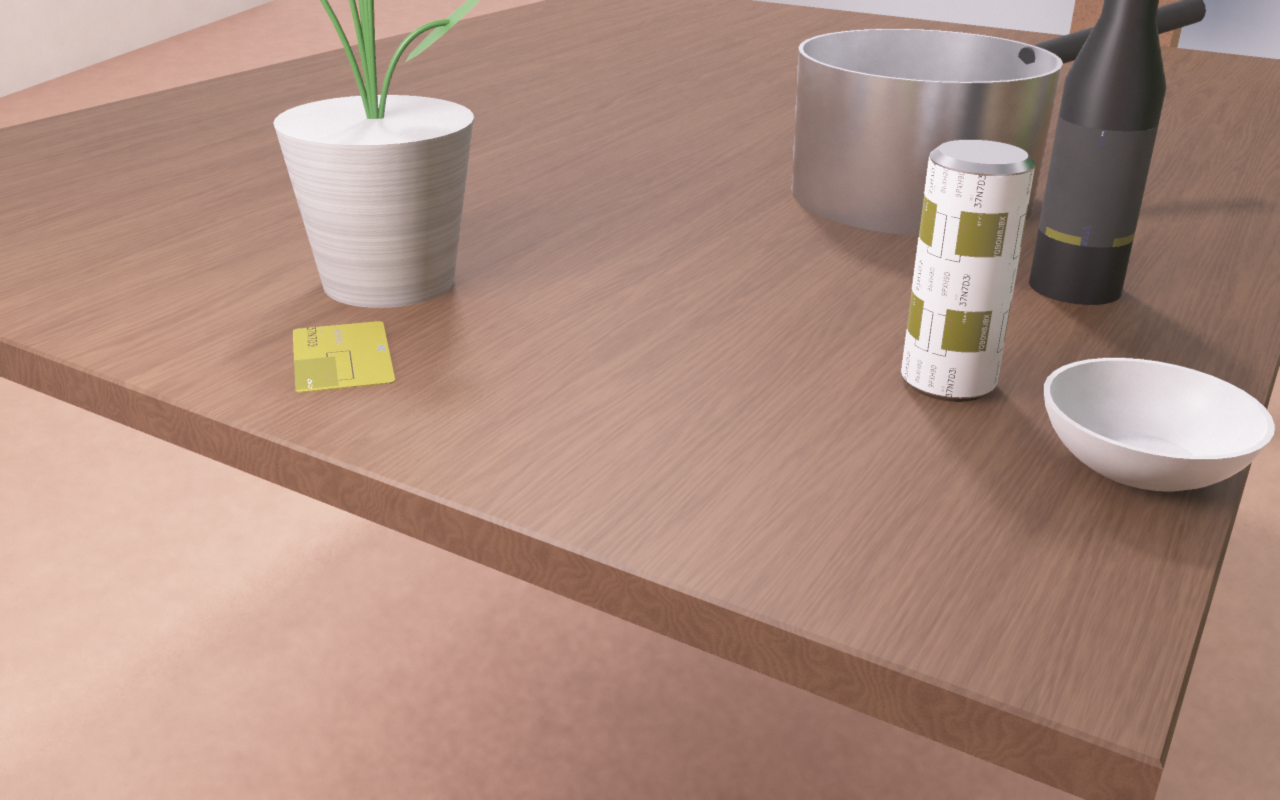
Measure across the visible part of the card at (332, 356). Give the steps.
Physical size ~ 5.3 cm
Opposite edges: (294, 361), (388, 351)
Apparent size = sqrt((388 - 294)**2 + (361 - 351)**2) = 95 px
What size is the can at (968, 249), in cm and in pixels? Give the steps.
Physical size ~ 13.8 cm
Opposite edges: (948, 400), (984, 141)
Apparent size = sqrt((984 - 948)**2 + (400 - 141)**2) = 261 px
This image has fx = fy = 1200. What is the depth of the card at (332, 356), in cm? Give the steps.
Distance = focal length * physical size / apparent size = 1200 * 5.3 / 95 = 66.9 cm
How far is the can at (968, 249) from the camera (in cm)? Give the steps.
Distance = focal length * physical size / apparent size = 1200 * 13.8 / 261 = 63.4 cm
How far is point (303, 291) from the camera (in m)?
0.786
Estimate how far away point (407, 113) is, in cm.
76.3
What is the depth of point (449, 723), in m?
1.304
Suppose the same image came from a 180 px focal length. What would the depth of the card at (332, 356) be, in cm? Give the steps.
Distance = focal length * physical size / apparent size = 180 * 5.3 / 95 = 10.0 cm
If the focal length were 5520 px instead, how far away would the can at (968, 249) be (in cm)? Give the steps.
Distance = focal length * physical size / apparent size = 5520 * 13.8 / 261 = 291.9 cm
